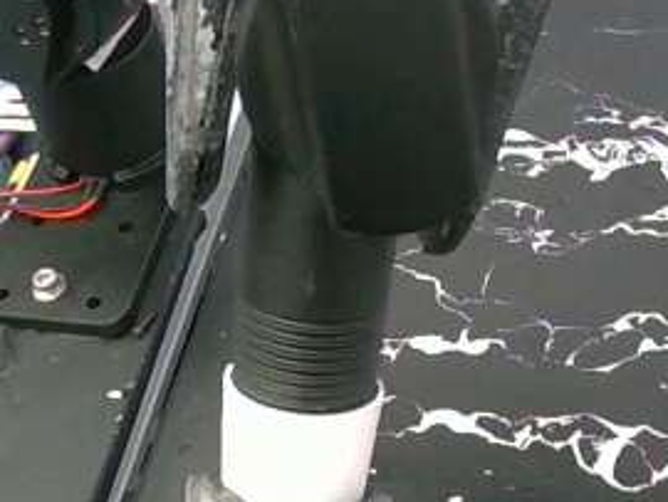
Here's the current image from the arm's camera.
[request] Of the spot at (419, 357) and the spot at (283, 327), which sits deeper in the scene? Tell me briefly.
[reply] the spot at (419, 357)
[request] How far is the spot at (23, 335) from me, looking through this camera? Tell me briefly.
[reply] The spot at (23, 335) sits about 38.1cm away.
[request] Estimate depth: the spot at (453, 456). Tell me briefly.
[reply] About 32.8cm from the camera.
